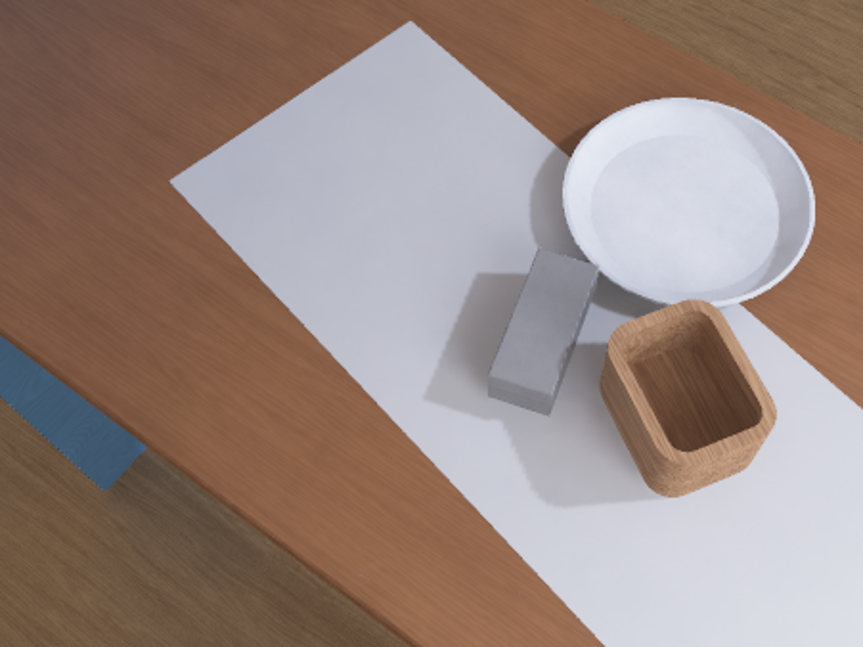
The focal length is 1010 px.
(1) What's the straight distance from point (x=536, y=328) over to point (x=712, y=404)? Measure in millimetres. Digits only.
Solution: 134
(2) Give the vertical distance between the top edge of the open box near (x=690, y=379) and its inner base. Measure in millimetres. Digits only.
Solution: 54
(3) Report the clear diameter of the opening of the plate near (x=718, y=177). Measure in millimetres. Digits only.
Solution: 185
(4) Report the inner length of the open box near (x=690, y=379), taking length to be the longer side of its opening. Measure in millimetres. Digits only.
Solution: 90
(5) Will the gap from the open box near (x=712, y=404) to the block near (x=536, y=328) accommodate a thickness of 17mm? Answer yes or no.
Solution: yes
